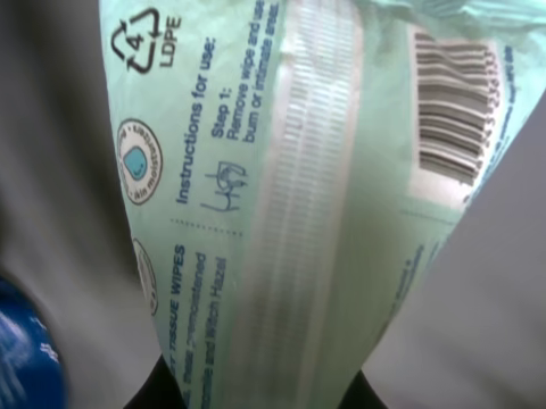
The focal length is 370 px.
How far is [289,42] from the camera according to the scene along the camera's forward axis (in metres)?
0.080

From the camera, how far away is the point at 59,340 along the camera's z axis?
12.6cm

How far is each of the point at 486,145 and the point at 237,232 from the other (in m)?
0.059

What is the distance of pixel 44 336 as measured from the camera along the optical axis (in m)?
0.122

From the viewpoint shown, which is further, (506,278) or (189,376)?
(506,278)

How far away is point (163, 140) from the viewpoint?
2.84 inches

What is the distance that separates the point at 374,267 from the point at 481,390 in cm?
12.4

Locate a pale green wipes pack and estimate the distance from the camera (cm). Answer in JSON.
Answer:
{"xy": [319, 193], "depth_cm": 7.6}

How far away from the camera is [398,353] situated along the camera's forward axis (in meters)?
0.149

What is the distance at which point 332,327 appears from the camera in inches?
2.92

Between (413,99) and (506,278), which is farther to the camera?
(506,278)

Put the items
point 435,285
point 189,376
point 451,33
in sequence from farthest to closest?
point 435,285
point 451,33
point 189,376

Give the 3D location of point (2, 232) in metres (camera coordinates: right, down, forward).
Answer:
(-0.085, 0.009, 0.110)

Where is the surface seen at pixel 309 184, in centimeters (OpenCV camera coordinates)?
(0.7, -0.4, 7.5)

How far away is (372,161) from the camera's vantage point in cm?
7.9

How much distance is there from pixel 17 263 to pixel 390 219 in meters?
0.114

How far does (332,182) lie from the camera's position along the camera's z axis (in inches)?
3.01

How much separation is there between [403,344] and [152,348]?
9.6cm
